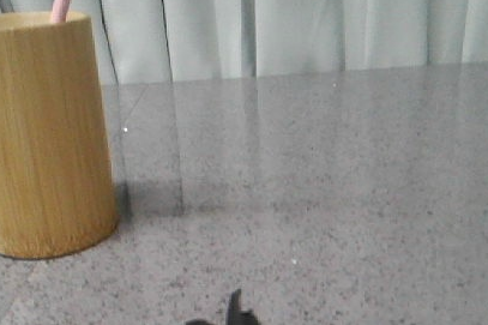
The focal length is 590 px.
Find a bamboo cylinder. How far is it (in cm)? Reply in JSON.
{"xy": [25, 73], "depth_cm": 30.5}
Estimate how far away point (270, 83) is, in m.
0.716
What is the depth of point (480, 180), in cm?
40.8
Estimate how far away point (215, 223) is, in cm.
37.7
